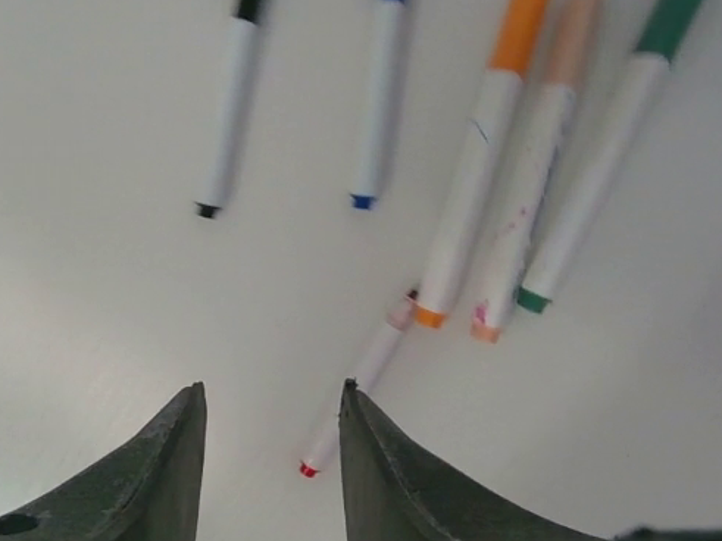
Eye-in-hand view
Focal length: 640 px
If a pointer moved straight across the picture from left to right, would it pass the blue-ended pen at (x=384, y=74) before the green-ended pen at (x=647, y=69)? yes
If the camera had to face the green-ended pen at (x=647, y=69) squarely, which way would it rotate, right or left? right
